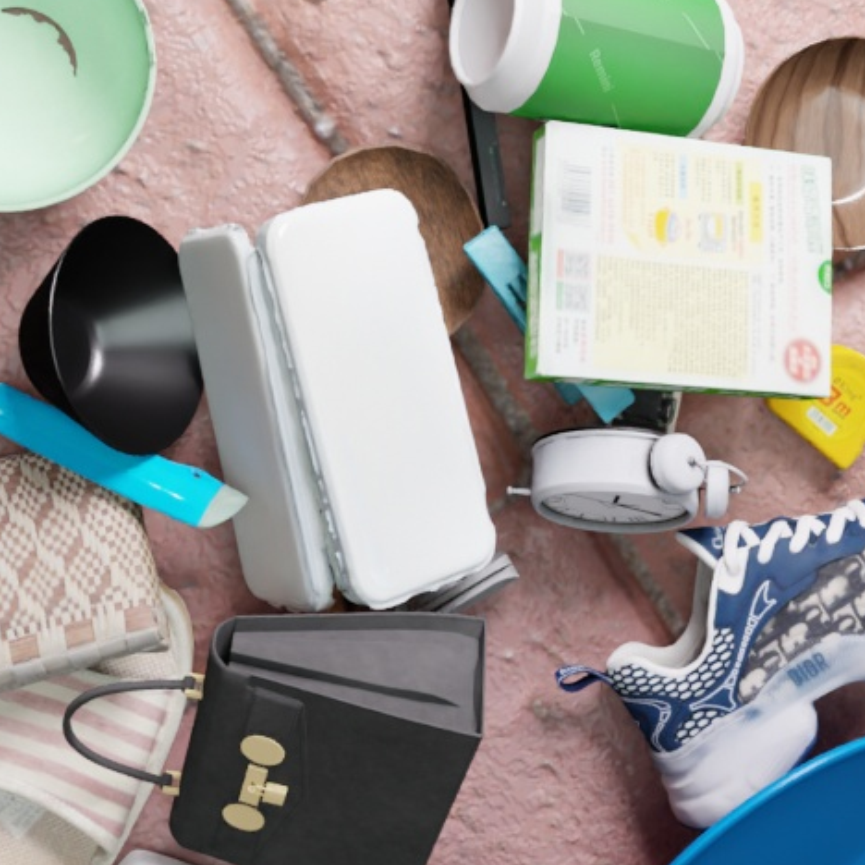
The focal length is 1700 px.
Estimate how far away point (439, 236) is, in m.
0.91
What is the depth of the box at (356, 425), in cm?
89.2
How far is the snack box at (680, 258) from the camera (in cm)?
88.9
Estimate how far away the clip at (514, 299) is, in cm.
92.6
